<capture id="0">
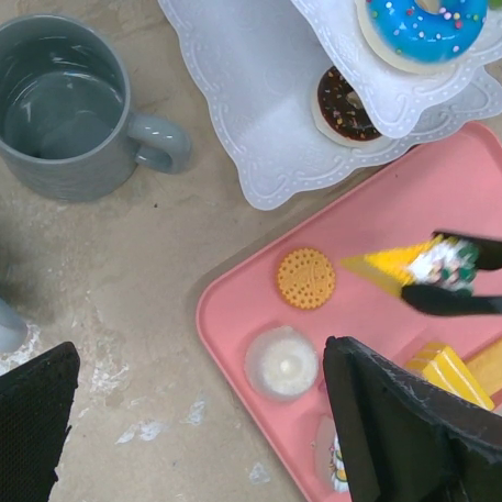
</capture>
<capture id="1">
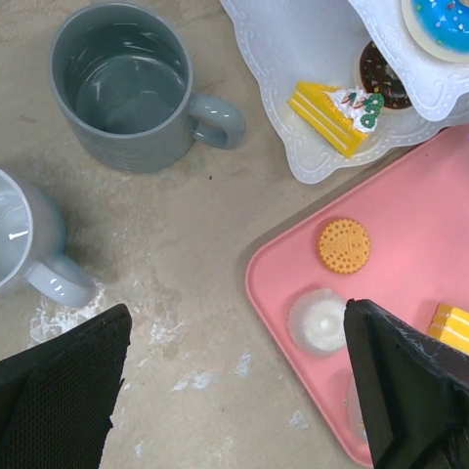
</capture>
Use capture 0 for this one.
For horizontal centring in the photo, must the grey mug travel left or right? right
